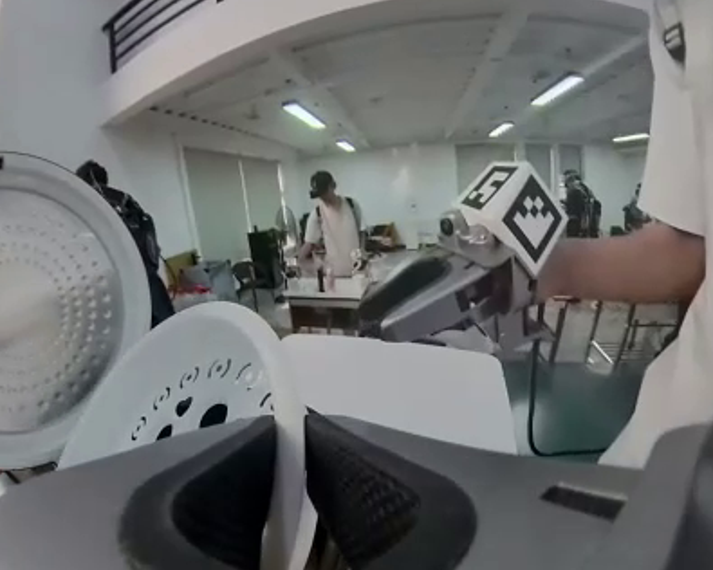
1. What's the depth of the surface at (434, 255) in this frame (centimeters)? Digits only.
28.5
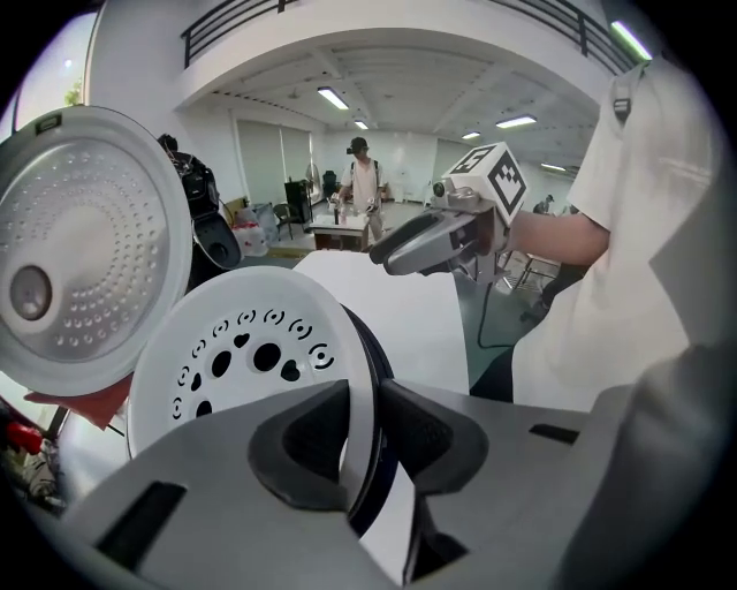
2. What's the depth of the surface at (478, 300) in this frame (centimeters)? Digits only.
164.7
